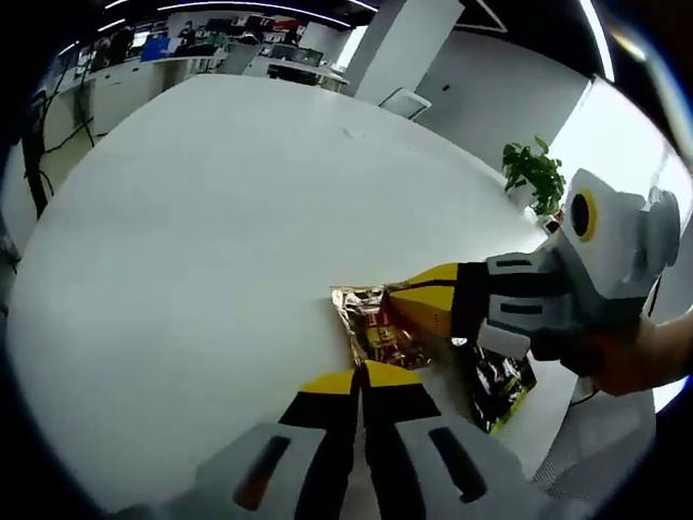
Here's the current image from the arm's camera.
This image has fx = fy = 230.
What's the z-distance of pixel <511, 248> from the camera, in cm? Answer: Its depth is about 37.7 cm.
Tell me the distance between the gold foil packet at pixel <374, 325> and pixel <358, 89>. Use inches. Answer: The distance is about 112.3 in.
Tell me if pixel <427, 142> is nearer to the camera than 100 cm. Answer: Yep
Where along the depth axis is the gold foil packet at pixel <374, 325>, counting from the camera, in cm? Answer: The gold foil packet at pixel <374, 325> sits about 14.4 cm away.
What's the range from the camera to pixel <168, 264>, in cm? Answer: Around 11.6 cm.
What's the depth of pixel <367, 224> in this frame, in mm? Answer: Pixel <367, 224> sits about 224 mm away.
